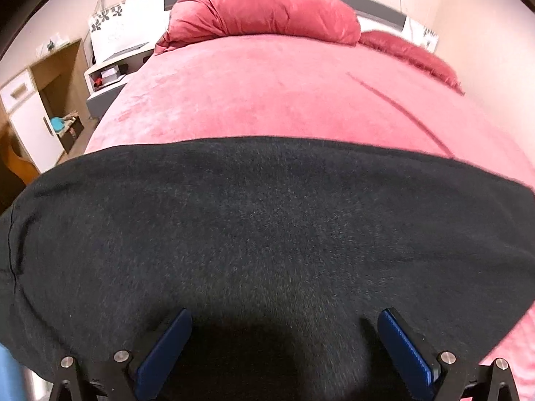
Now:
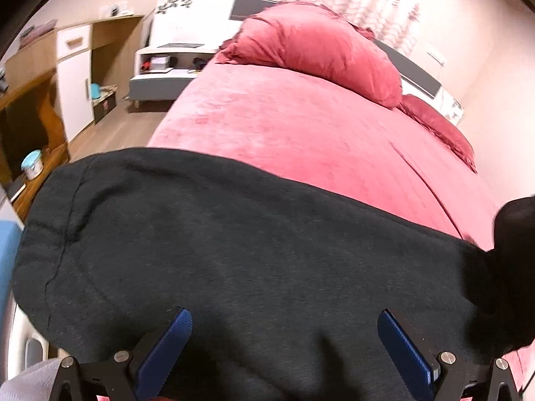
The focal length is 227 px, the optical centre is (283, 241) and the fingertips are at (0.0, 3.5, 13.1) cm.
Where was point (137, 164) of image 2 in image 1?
[42, 190]
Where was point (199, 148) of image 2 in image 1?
[116, 144]
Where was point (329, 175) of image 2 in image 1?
[251, 120]
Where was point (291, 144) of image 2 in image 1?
[211, 103]
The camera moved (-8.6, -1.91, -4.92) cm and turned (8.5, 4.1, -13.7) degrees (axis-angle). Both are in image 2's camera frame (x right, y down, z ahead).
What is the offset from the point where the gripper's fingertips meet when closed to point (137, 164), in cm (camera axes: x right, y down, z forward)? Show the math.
Same point in image 1: (42, 190)
Lens distortion: too large to triangulate
Depth ≈ 16.7 cm
Right of the camera ≈ -13.3 cm
Down from the camera ≈ -7.1 cm
From the fingertips = (right, down, depth) - fingertips = (-13.3, -7.1, 16.7) - (0.0, 3.5, 13.1) = (-13.3, -10.6, 3.6) cm
Is that point where the fingertips would close? no
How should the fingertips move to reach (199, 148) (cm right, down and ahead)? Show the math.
Same point in image 1: (116, 144)
Lens distortion: too large to triangulate
Depth ≈ 26.6 cm
Right of the camera ≈ -11.2 cm
Down from the camera ≈ -12.4 cm
From the fingertips = (right, down, depth) - fingertips = (-11.2, -12.4, 26.6) - (0.0, 3.5, 13.1) = (-11.2, -15.9, 13.5) cm
Is that point where the fingertips would close? no
